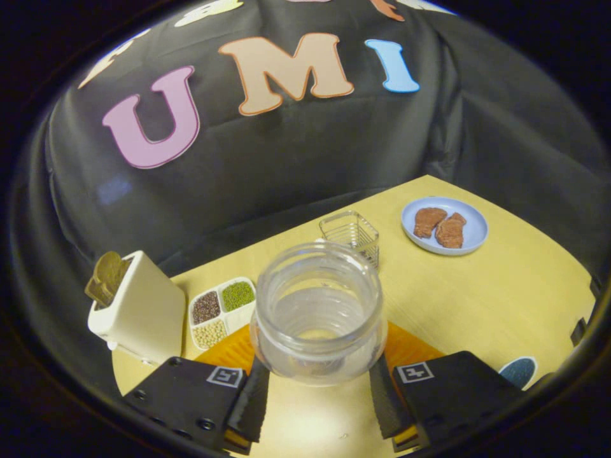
camera range gap the surface at (456, 197) over the surface at (261, 369): 43.3 centimeters
camera range gap the surface at (473, 189) over the surface at (359, 149): 14.9 centimeters
camera range gap the surface at (381, 84) over the surface at (194, 273): 7.4 centimeters
viewer distance to the surface at (293, 350): 8.1 centimeters
the surface at (381, 84) to the surface at (293, 350) dist: 84.7 centimeters
